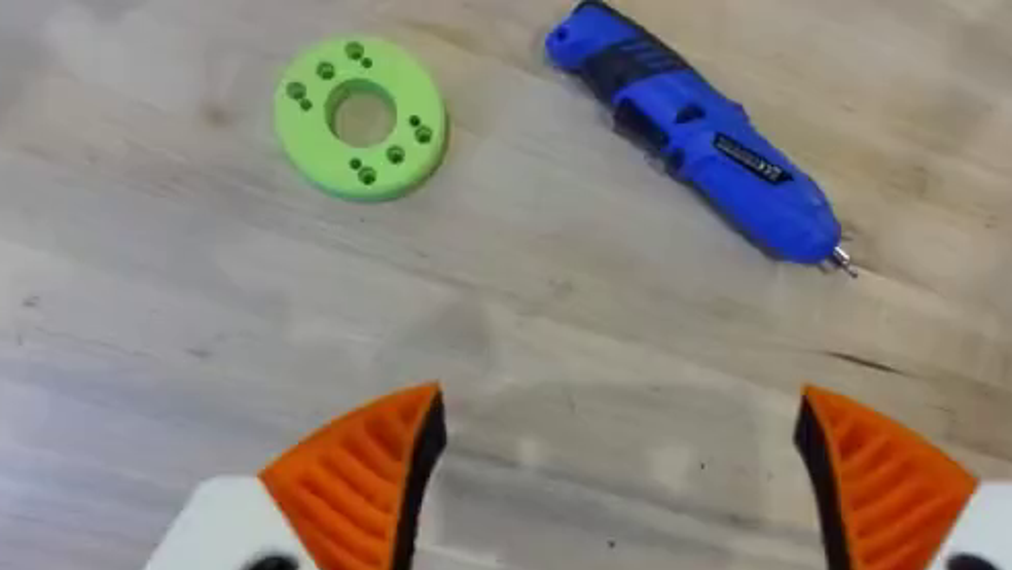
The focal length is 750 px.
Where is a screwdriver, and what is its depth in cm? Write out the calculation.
Pixel: (702, 132)
Endpoints: (676, 177), (740, 105)
Apparent span = sqrt((740 - 676)**2 + (177 - 105)**2) = 96 px
Actual span ~ 5.7 cm
Depth = focal length * actual span / apparent span = 750 * 5.7 / 96 = 44.5 cm
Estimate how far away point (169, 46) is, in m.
0.428
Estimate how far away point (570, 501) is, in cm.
46.0
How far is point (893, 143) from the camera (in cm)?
51.7
